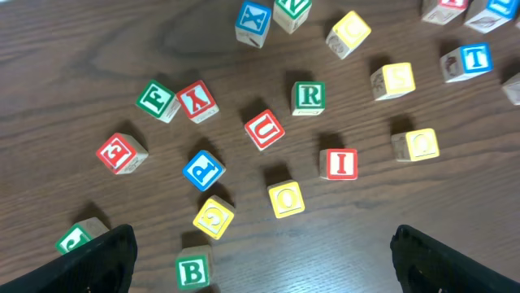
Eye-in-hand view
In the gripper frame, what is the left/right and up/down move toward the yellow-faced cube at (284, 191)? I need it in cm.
2.3 cm right; 8.0 cm down.

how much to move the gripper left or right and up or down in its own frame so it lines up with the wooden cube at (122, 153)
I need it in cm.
13.6 cm left; 4.6 cm down.

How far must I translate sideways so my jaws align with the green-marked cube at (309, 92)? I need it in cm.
4.9 cm right.

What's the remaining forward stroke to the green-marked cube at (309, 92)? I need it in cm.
19.1 cm.

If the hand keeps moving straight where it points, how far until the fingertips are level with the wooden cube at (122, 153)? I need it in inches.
6.1 in.

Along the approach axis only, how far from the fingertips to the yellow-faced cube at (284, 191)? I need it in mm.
141 mm.

